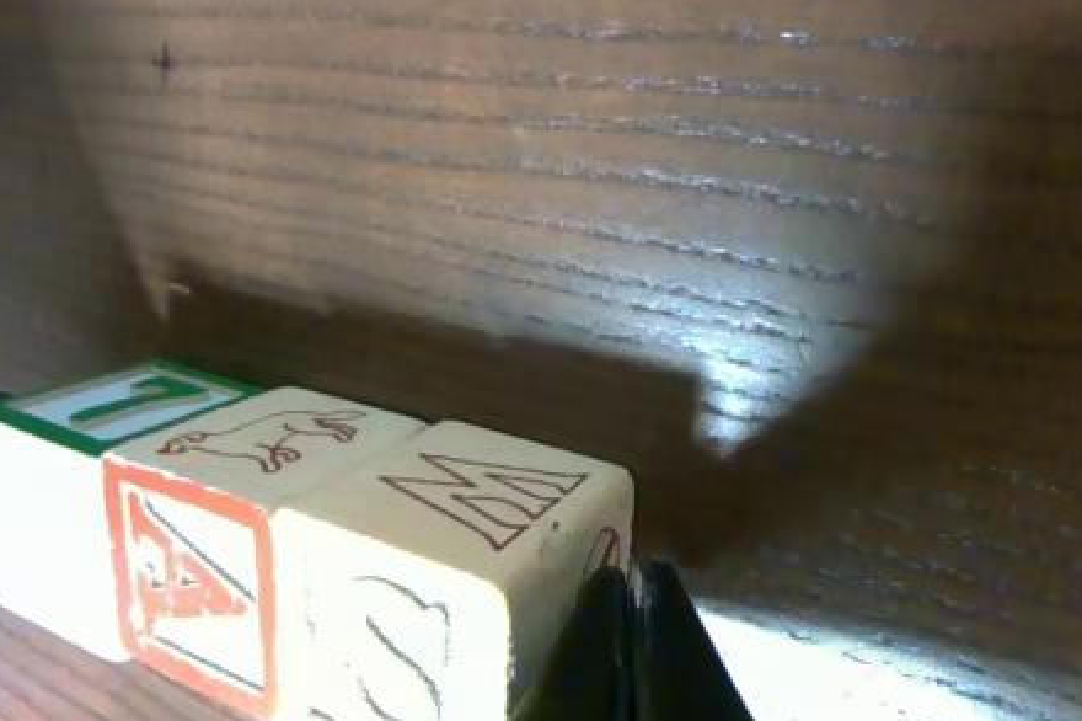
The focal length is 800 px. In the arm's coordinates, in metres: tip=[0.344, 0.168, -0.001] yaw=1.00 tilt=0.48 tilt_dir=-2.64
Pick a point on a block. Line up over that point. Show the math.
Block: at (40, 436)
Spot straight below the gripper: (646, 592)
Offset right in the picture ≈ -0.074 m
Offset up in the picture ≈ 0.019 m
Picture right, in the arm's axes = (cos(yaw), sin(yaw)) = (cos(1.00), sin(1.00)) = (0.540, 0.841)
Picture up, in the arm's axes = (-sin(yaw), cos(yaw)) = (-0.841, 0.540)
Move = offset right × picture right + offset up × picture up = -0.074 × (0.540, 0.841) + 0.019 × (-0.841, 0.540) = (-0.056, -0.052) m
Target = tip + move = (0.344, 0.168) + (-0.056, -0.052) = (0.288, 0.116) m
Distance to move = √((-0.056)² + (-0.052)²) = 0.076 m
Lined up before the move (within 0.02 m)? 0.076 ≥ 0.02, so no
